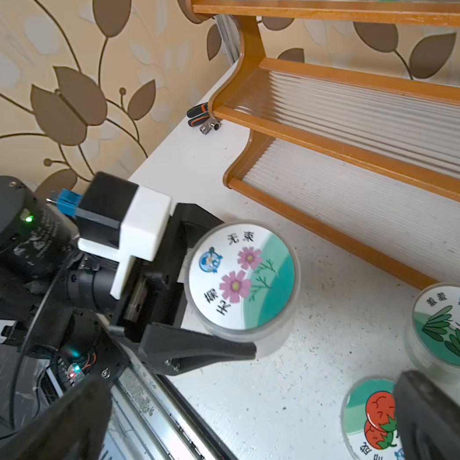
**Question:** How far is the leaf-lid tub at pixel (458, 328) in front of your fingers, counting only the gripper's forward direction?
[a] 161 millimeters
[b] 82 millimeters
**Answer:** [a]

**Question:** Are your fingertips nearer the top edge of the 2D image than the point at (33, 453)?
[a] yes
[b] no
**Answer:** [a]

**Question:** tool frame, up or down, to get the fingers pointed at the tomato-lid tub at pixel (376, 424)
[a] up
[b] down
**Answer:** [b]

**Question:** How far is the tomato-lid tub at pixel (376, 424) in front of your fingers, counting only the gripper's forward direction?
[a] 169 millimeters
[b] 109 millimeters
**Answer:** [b]

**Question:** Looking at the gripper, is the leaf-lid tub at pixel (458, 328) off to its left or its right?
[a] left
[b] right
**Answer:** [b]

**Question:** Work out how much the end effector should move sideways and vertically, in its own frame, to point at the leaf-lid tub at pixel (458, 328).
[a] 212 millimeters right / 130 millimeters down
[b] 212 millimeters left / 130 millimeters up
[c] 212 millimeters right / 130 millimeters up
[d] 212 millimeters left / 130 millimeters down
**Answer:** [a]

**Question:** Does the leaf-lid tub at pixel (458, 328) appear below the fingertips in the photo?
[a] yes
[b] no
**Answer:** [b]

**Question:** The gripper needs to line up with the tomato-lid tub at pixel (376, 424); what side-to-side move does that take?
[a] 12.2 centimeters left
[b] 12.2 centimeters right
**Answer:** [b]

